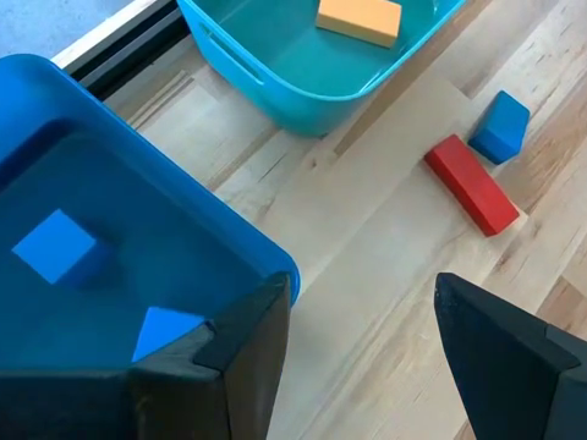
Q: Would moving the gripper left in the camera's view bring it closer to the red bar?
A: no
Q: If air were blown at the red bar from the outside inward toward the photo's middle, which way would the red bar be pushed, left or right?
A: left
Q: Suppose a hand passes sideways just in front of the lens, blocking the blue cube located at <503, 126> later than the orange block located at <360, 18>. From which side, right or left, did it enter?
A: left
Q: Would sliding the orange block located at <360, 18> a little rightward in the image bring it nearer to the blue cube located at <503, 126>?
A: yes
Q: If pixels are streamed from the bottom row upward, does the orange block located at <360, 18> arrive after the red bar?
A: yes
